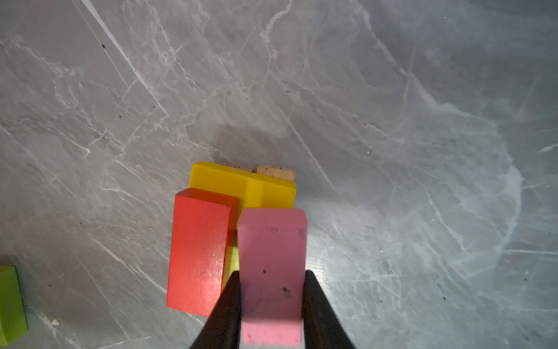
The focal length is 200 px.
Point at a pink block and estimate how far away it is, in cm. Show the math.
Position in the image: (272, 229)
Edges: (239, 276), (304, 277)
Apparent span = sqrt((304 - 239)^2 + (277 - 276)^2) = 65 px
True span: about 2.7 cm
Depth = focal length * true span / apparent span = 200 * 2.7 / 65 = 8.3 cm
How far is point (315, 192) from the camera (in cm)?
13.5
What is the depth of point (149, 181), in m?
0.147
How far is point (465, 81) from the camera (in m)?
0.118
